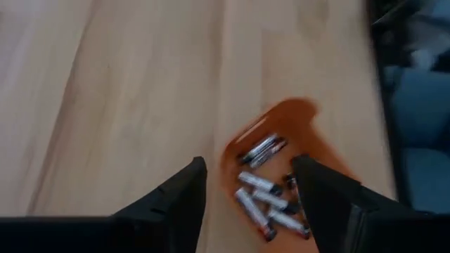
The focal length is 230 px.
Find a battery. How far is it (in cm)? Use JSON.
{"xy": [254, 211], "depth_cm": 19.2}
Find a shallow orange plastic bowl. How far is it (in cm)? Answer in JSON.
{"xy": [286, 119], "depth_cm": 20.9}
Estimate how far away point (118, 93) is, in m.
0.213
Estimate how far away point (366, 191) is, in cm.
6.9
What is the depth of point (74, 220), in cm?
3.6
